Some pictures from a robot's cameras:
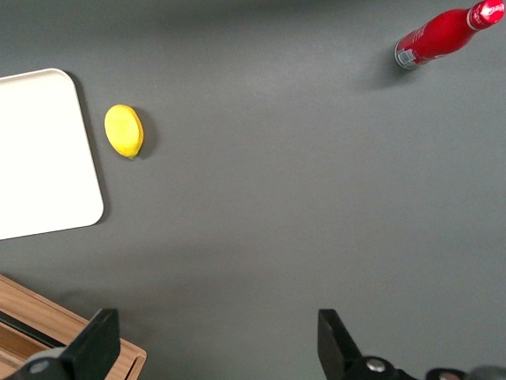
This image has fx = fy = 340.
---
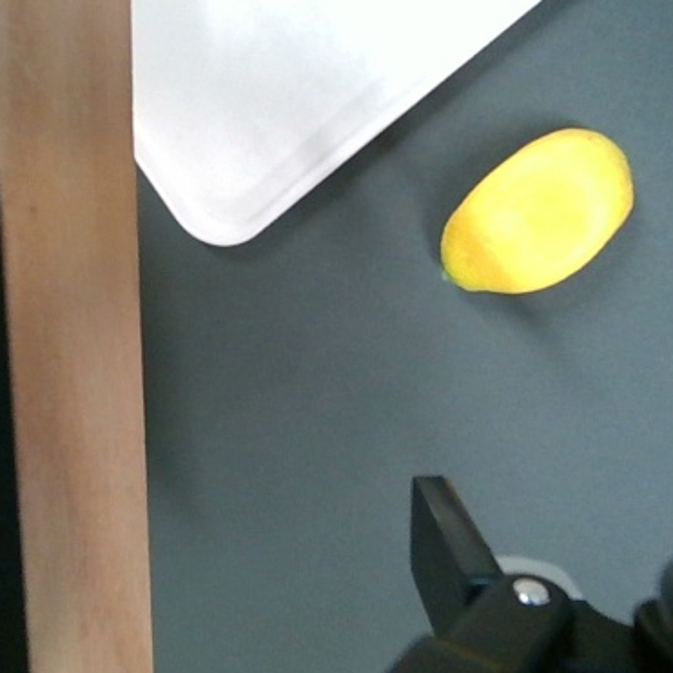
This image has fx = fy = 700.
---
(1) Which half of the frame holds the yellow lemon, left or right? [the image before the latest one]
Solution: Left
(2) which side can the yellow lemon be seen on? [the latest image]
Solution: Right
